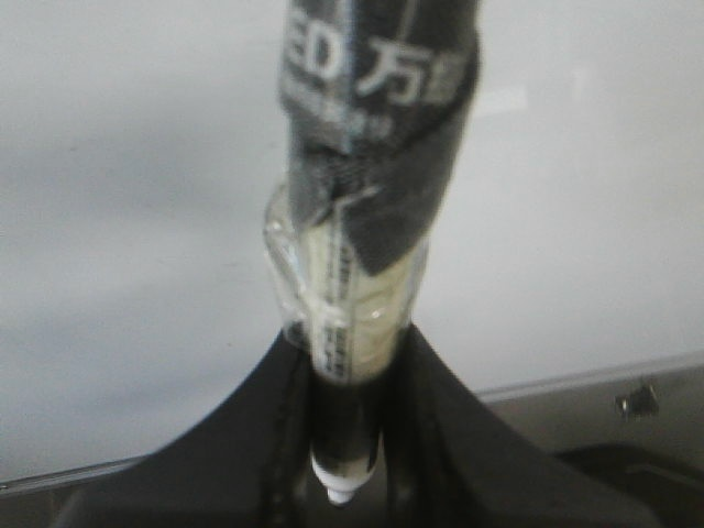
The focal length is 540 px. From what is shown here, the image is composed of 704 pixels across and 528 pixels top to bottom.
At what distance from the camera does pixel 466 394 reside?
0.089 metres

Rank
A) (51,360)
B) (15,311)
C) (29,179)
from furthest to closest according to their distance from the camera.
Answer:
(51,360) → (15,311) → (29,179)

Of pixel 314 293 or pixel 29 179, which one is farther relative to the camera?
pixel 29 179

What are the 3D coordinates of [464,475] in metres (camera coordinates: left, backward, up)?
(-0.013, -0.065, -0.028)

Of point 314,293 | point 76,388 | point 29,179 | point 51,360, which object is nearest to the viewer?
point 314,293

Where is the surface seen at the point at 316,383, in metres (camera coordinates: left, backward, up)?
(0.007, -0.100, -0.027)

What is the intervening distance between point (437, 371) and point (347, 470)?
1.43 inches

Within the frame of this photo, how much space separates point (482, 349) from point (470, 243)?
0.317 feet

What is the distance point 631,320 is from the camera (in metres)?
0.290

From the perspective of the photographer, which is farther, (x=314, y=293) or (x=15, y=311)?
(x=15, y=311)

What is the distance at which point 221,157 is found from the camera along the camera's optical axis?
0.160 metres

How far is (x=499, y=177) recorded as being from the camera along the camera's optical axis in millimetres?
187

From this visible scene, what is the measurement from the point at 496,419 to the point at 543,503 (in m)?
0.023

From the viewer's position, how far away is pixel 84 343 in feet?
0.728

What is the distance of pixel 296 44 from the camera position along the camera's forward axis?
0.061 m

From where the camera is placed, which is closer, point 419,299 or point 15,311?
point 15,311

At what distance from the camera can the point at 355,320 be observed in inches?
3.36

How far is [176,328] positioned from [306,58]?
18.7 centimetres

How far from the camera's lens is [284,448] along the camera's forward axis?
0.071 meters

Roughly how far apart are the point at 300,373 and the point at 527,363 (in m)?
0.246

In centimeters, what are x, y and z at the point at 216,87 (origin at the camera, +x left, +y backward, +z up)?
(3.5, -14.0, 3.9)

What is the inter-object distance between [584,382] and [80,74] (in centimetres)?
30.3

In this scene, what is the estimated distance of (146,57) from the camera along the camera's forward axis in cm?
13.1
